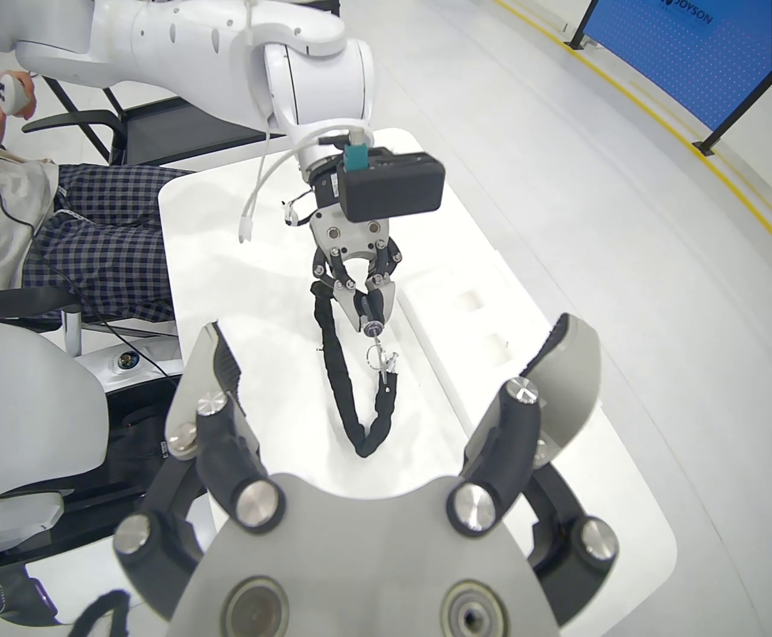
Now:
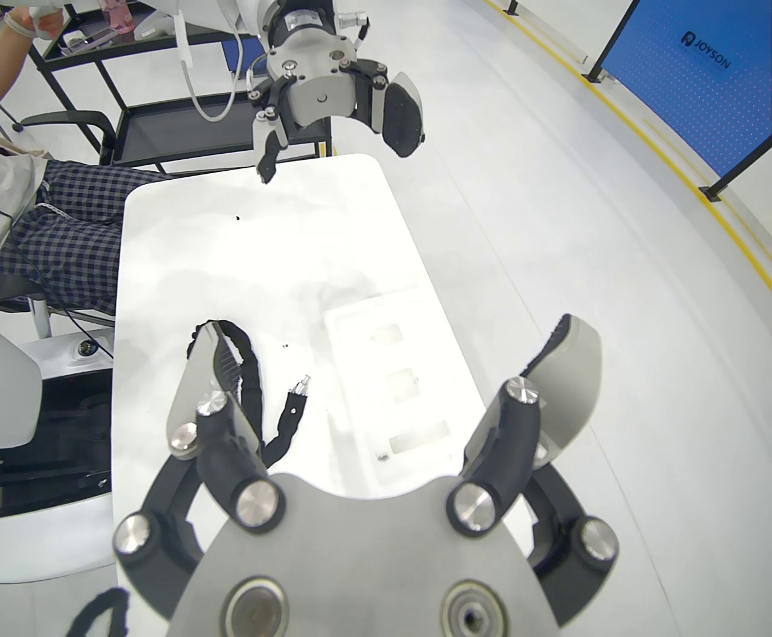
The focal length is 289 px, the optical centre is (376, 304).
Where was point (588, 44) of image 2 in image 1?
[567, 13]
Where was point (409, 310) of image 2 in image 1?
[482, 276]
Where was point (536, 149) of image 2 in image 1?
[533, 120]
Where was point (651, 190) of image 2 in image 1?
[647, 150]
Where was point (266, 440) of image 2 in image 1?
[366, 422]
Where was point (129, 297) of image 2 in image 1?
[187, 294]
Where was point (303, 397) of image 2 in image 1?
[393, 374]
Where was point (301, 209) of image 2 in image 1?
hidden
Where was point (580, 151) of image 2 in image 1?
[575, 118]
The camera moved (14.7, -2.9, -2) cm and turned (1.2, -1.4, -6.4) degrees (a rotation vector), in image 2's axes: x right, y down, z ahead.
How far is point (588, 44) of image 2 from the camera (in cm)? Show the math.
Match in image 1: (567, 13)
Lens distortion: too large to triangulate
Estimated depth ≈ 233.3 cm
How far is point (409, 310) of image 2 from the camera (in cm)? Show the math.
Match in image 1: (482, 276)
Lens distortion: small
Corrected for the turn = (482, 276) rotated by (-1.2, 1.4, 6.4) degrees = (492, 294)
Shift in x = 492 − 409 = 83 px
Pixels from centre = 492 − 376 = 116 px
Depth = (focal length × move right − pixels from centre × move ahead) ÷ shift = (289 × 14.7 − 116 × (-2)) ÷ 83 = (4248.3 − (-232)) ÷ 83 = 4480.3 ÷ 83 = 54.0 cm
